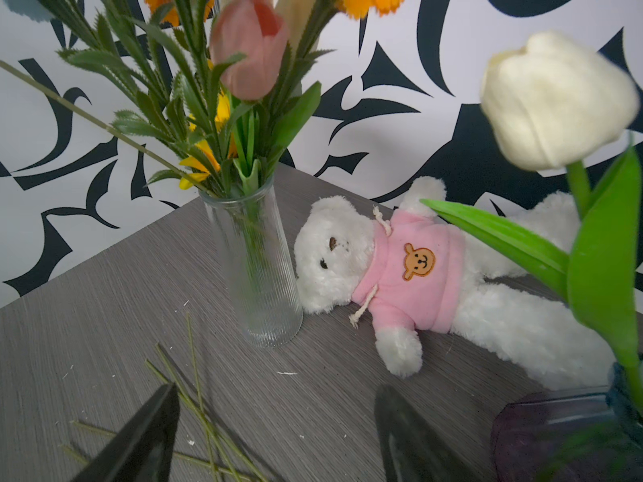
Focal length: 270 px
How far away along the pointing direction is the small dark vase at pixel x=584, y=417 from the gripper fingertips? 1.5 in
Is the small dark vase at pixel x=584, y=417 sitting left or right of the fingertips? right
Do the fingers need to come up or go down in the wrist cam's view to aim at the small dark vase at pixel x=584, y=417? down
